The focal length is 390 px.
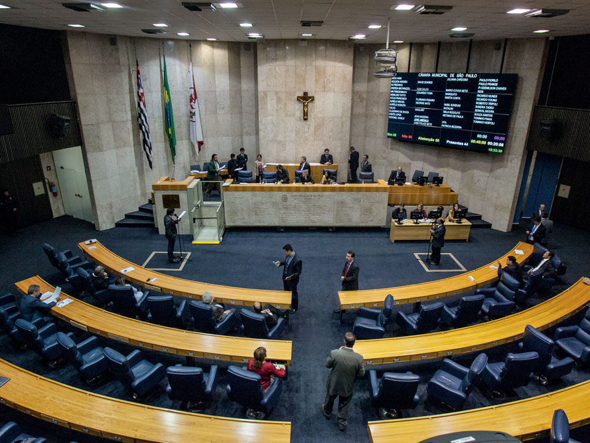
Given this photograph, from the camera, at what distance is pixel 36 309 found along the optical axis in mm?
7324

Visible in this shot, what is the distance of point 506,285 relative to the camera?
8.13m

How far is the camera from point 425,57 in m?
14.6

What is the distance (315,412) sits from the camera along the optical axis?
5.79m

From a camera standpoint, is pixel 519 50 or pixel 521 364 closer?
pixel 521 364

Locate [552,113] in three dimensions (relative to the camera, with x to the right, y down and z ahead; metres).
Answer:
(7.45, -3.11, 11.15)

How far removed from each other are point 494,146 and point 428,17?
19.1ft

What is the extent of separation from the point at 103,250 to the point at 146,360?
4.47 metres

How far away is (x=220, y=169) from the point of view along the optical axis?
49.5ft

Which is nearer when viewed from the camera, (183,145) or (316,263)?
(316,263)

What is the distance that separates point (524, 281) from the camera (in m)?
8.49

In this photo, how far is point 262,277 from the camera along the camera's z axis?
9.80m

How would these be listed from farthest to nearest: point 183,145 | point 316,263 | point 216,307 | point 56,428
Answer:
1. point 183,145
2. point 316,263
3. point 216,307
4. point 56,428

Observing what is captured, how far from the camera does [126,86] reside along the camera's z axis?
13.2m

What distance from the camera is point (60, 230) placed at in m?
12.8

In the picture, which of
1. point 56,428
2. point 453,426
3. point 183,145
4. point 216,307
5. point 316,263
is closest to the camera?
point 453,426

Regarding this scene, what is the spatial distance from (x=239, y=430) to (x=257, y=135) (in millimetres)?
13863

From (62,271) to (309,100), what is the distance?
10.3 metres

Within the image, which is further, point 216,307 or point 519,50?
point 519,50

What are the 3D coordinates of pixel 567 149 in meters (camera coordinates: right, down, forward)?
(7.69, -2.04, 10.87)

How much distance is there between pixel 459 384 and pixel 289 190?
7894mm

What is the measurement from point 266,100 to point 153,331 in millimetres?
11074

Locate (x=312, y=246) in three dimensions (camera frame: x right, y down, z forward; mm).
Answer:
(537, 750, 11623)
